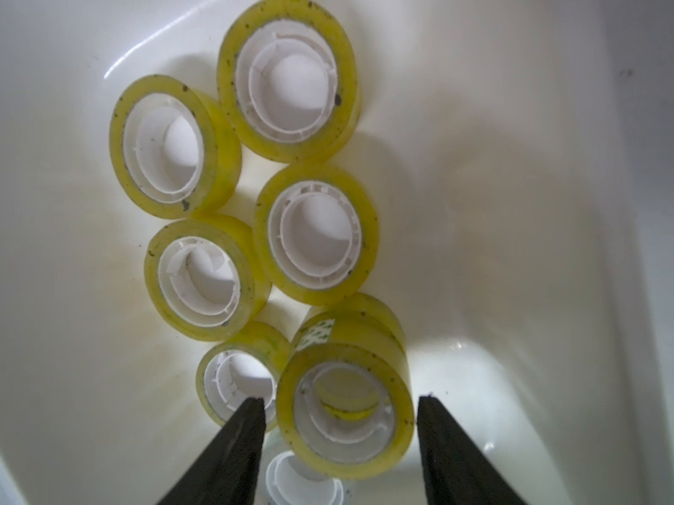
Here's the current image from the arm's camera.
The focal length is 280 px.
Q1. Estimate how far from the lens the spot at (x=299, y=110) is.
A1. 10.7 centimeters

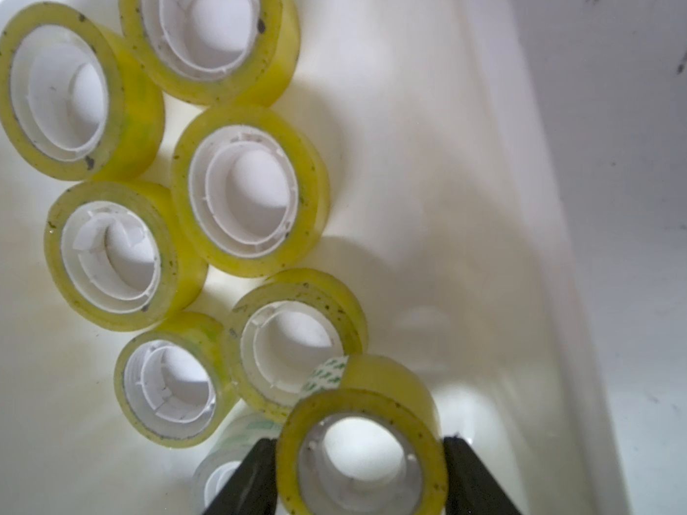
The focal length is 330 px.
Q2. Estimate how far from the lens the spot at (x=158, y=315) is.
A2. 11.5 centimeters

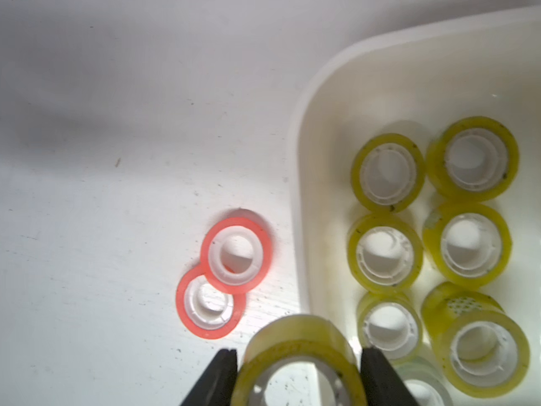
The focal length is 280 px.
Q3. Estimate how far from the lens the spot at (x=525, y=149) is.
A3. 16.8 centimeters

